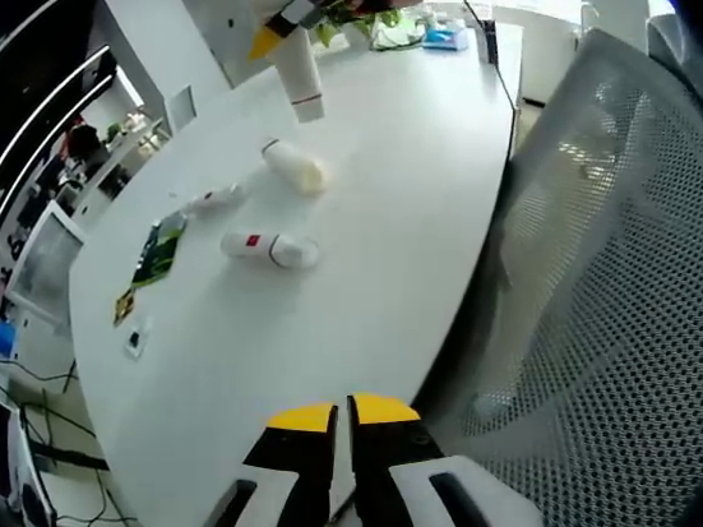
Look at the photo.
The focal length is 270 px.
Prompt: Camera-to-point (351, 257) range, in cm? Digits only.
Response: 26.4

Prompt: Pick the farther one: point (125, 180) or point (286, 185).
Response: point (125, 180)

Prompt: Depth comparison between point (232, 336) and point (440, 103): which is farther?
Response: point (440, 103)

